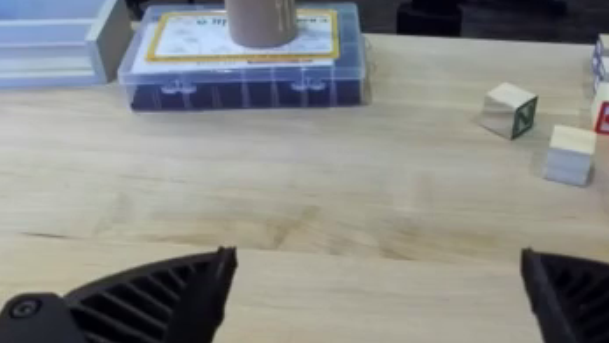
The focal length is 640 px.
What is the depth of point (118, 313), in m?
0.147
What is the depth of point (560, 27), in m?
2.496
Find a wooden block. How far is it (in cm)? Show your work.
Position in the image: (511, 101)
Edges: (485, 101), (532, 120)
Span in the image = sqrt((532 - 485)^2 + (120 - 101)^2) = 51 px
Actual span: about 4.0 cm
Depth = focal length * actual span / span in the image = 640 * 4.0 / 51 = 50.2 cm
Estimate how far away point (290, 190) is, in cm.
45.4
